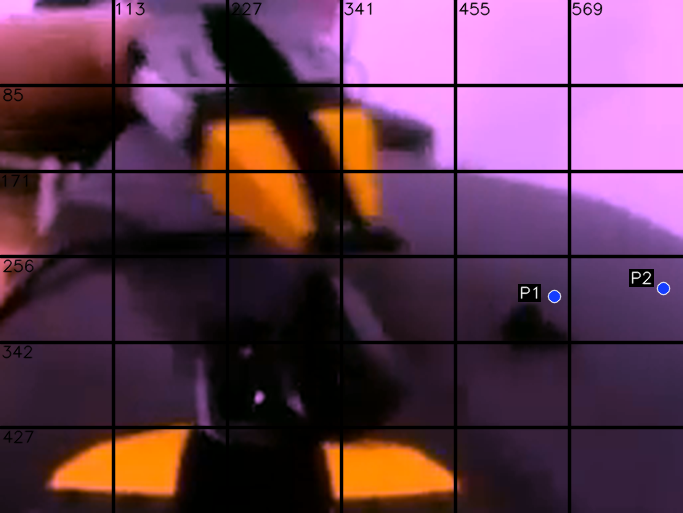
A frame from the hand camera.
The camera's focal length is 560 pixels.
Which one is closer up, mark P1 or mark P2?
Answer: mark P1
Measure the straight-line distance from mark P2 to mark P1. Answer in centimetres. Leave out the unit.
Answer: 14.9
